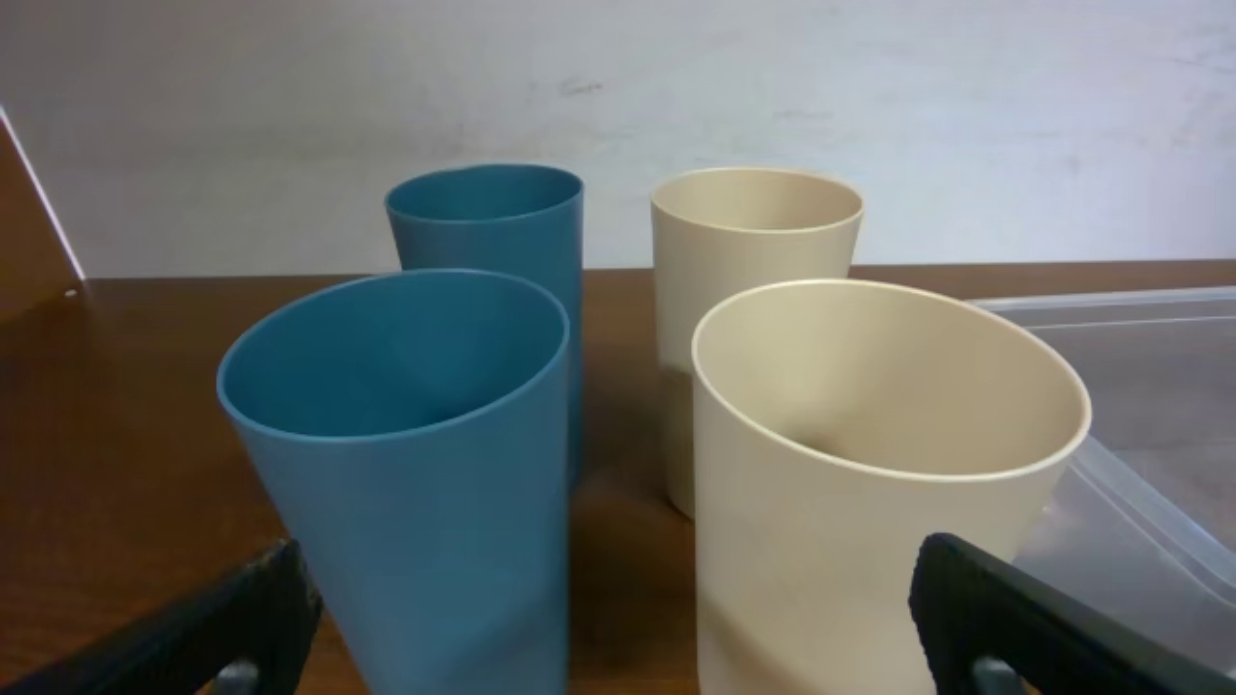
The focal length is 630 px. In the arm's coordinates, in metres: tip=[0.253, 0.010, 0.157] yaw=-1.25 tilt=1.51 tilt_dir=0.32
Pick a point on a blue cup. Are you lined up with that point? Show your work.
Blue cup: at (393, 383)
Spot straight below the gripper: below the picture
Offset right in the picture ≈ -0.075 m
Offset up in the picture ≈ 0.110 m
Picture right, in the arm's axes = (cos(yaw), sin(yaw)) = (cos(-1.25), sin(-1.25)) = (0.315, -0.949)
Picture up, in the arm's axes = (-sin(yaw), cos(yaw)) = (0.949, 0.315)
Move = offset right × picture right + offset up × picture up = -0.075 × (0.315, -0.949) + 0.110 × (0.949, 0.315) = (0.081, 0.106) m
Target = tip + move = (0.253, 0.010) + (0.081, 0.106) = (0.334, 0.116) m
Length of the move = √(0.081² + 0.106²) = 0.133 m
Lined up (within 0.02 m)? 0.133 ≥ 0.02, so no
